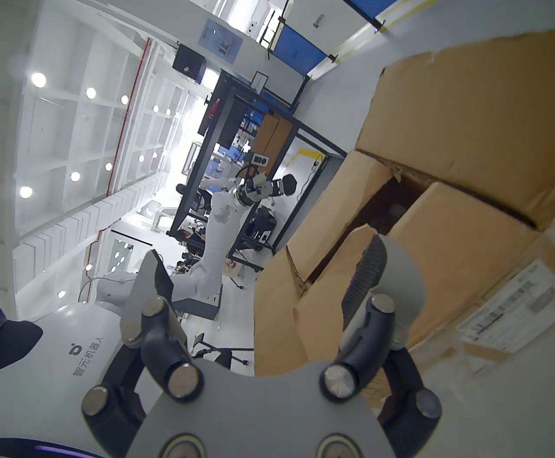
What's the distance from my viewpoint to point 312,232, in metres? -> Its depth is about 0.385 m.
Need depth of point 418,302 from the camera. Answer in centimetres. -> Its depth is about 7.2 cm.
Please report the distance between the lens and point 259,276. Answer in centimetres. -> I'd estimate 48.4 cm.
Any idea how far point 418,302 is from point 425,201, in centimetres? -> Straight line: 14.2 cm.
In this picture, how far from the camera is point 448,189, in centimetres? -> 16.2 cm, roughly.
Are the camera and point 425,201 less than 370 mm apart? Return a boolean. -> True
